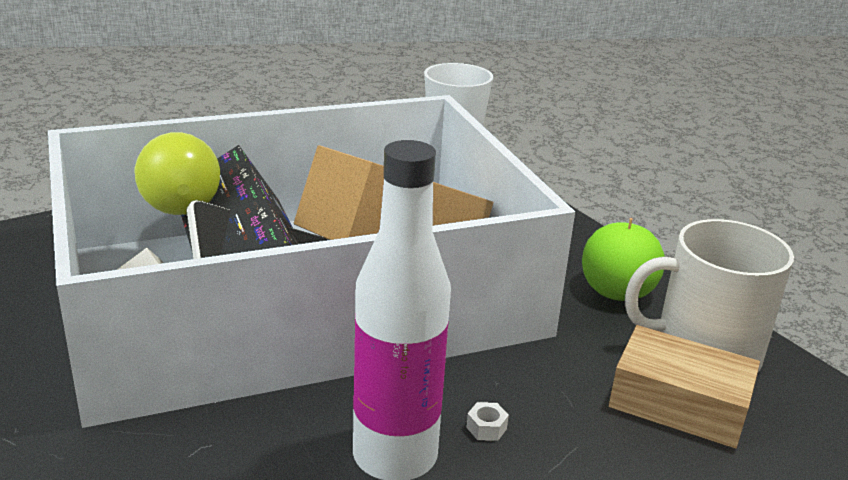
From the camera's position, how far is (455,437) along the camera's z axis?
650 millimetres

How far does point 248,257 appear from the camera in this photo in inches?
24.45

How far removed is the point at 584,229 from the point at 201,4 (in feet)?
10.475

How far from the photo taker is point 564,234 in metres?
0.713

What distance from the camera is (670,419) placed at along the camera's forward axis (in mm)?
669

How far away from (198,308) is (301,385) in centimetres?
11.1

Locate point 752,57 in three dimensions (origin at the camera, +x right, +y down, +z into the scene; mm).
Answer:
(1498, -832, 4107)

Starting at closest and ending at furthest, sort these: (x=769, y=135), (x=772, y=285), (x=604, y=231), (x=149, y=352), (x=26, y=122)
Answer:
(x=149, y=352) → (x=772, y=285) → (x=604, y=231) → (x=26, y=122) → (x=769, y=135)

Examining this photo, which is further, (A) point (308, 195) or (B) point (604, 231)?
(B) point (604, 231)

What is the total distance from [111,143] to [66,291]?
25.5 cm

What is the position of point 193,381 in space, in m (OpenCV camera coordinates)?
(-0.167, 0.103, 0.653)

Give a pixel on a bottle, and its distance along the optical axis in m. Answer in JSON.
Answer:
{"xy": [401, 325], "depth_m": 0.546}

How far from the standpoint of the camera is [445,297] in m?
0.555

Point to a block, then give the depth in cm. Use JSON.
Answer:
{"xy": [684, 385], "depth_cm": 65.5}

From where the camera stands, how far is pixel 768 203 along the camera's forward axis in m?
2.809

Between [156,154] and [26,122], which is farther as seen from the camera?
[26,122]

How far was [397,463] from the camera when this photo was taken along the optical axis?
23.68 inches

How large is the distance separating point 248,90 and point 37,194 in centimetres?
102.3

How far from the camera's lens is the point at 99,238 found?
0.844 meters
